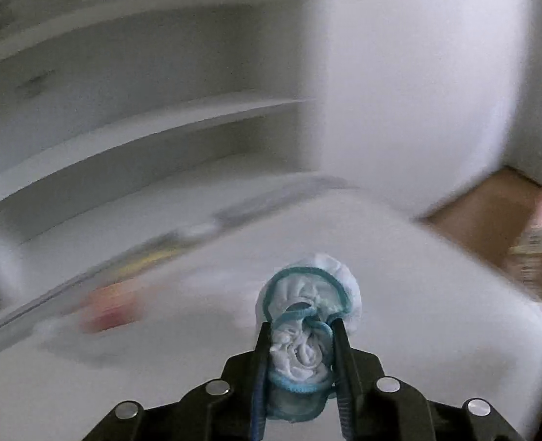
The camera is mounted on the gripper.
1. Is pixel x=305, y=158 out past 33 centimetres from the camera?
Yes
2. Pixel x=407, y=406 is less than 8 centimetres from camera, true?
Yes
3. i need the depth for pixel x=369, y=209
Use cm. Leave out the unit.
41.7
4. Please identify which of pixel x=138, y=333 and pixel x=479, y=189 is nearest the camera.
pixel x=138, y=333
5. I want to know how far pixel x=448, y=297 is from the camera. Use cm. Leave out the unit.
27.5
